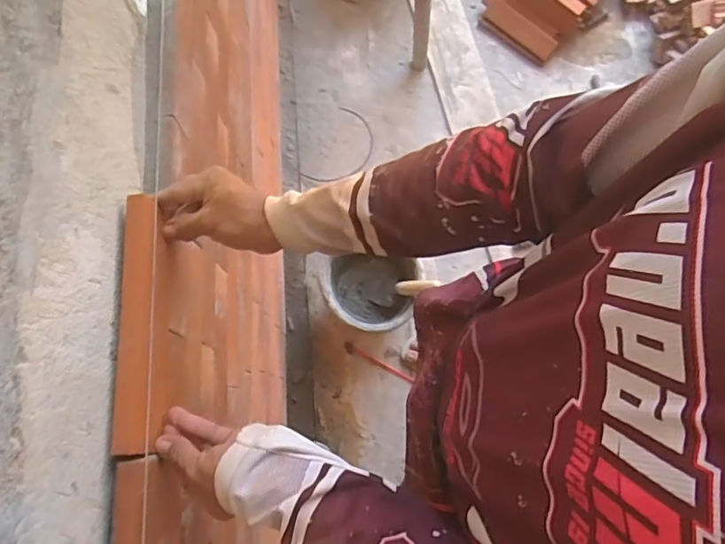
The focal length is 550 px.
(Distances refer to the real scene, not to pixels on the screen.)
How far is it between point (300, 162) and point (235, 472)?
1186mm

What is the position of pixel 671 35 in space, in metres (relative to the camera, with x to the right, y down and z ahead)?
(0.815, -0.623, 1.457)

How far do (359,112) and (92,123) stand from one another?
1.158 meters

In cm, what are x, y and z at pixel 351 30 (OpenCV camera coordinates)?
(-3.3, -72.6, 166.1)

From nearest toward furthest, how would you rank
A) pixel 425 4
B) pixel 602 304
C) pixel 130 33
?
pixel 602 304 < pixel 130 33 < pixel 425 4

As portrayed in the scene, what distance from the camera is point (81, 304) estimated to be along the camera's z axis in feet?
1.444

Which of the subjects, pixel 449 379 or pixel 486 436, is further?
pixel 449 379

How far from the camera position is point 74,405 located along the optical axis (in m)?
0.419

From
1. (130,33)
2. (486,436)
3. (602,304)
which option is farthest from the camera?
(130,33)

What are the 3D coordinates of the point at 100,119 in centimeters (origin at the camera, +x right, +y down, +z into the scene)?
(-23.5, -13.7, 49.4)

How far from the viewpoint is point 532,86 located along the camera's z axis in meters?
1.582

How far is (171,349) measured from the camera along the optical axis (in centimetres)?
57.0

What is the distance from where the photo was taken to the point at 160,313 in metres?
0.547

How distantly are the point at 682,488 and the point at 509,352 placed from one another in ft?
0.538

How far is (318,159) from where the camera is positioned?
60.44 inches

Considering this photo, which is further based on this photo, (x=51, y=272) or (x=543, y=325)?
(x=51, y=272)

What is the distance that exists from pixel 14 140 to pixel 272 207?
0.205 metres

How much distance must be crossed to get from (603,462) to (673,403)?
45 mm

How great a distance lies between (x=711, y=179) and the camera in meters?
0.228

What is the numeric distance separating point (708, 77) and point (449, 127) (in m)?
1.355

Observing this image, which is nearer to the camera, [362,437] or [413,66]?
[362,437]

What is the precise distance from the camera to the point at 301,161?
5.044ft

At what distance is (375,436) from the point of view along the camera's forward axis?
1.355 metres
